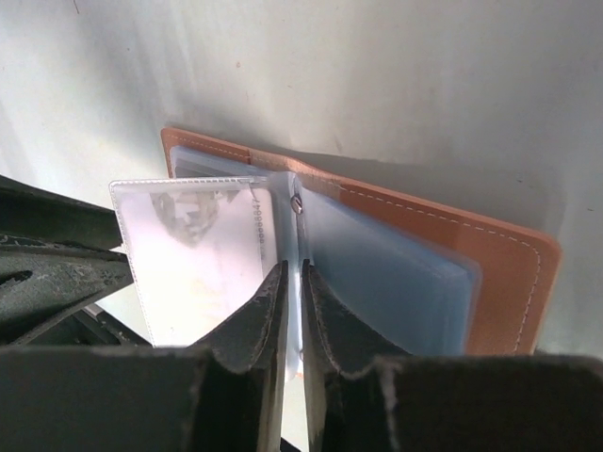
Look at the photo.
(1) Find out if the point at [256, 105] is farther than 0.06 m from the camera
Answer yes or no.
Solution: Yes
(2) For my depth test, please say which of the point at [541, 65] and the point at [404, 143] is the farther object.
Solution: The point at [404, 143]
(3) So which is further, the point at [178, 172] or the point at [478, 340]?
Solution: The point at [178, 172]
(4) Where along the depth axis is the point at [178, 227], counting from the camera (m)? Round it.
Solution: Around 0.14 m
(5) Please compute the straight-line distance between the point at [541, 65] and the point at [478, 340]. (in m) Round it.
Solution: Around 0.07 m
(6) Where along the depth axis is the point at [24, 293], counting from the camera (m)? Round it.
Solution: Around 0.14 m
